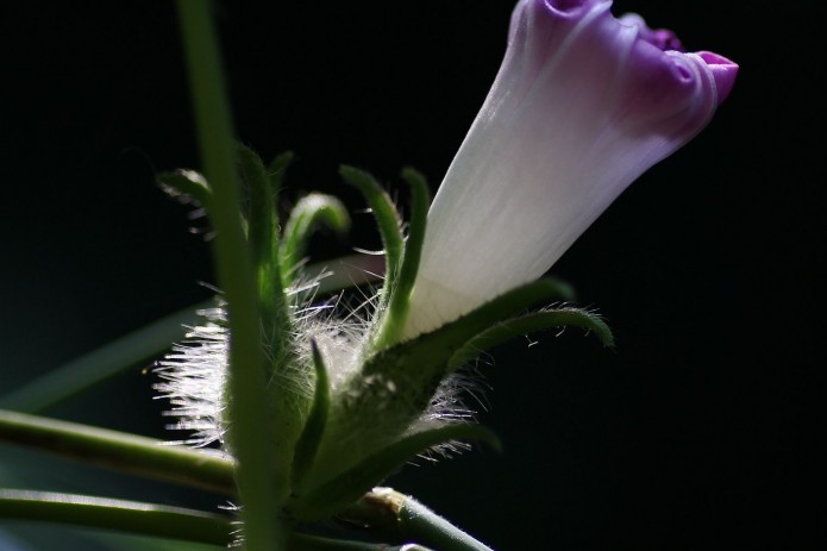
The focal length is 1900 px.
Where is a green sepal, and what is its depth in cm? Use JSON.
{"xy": [446, 344], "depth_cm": 14.6}
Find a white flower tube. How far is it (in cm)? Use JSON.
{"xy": [557, 144], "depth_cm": 15.4}
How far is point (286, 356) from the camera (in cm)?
15.0
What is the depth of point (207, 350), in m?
0.163
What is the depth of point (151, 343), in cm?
17.8
